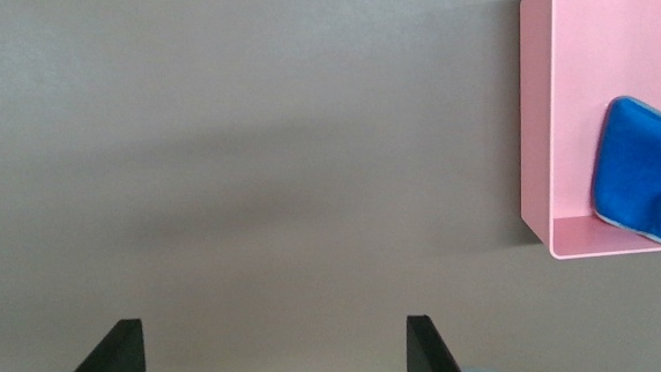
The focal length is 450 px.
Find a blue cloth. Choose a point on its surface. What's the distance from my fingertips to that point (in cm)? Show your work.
Where the fingertips would meet: at (276, 324), depth ≈ 16.4 cm
Blue cloth: at (633, 176), depth ≈ 56.6 cm
Ahead = object depth - fingertip depth = 56.6 - 16.4 = 40.2 cm
Right of the fingertips ≈ 42.9 cm
Down from the fingertips ≈ -4.1 cm
Total distance = sqrt(ahead^2 + right^2 + down^2) = sqrt(40.2^2 + 42.9^2 + (-4.1)^2) = 58.9 cm
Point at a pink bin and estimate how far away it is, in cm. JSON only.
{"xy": [595, 27], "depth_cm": 56.0}
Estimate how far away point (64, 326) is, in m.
0.69
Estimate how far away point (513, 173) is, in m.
0.61
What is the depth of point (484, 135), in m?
0.60
